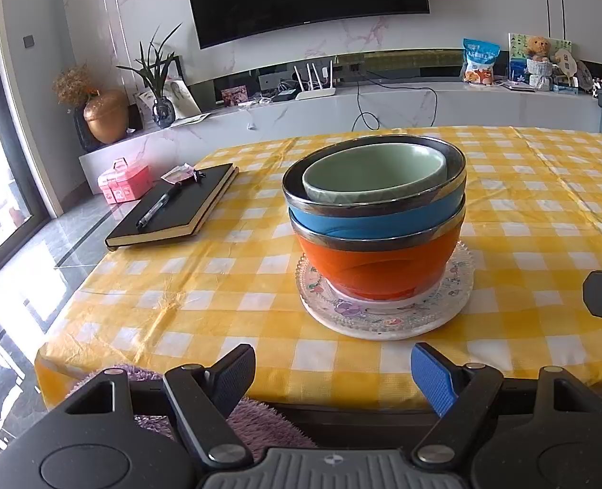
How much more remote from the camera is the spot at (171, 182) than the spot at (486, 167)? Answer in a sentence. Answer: Along the depth axis, the spot at (171, 182) lies beyond the spot at (486, 167) by 3.8 in.
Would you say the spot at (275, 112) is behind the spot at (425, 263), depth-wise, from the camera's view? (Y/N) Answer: Y
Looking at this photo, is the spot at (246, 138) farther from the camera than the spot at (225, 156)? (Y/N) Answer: Y
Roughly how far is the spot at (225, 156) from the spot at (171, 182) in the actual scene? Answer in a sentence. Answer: From the spot at (225, 156) to the spot at (171, 182) it is 6.9 in.
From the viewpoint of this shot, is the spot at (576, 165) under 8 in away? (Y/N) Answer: N
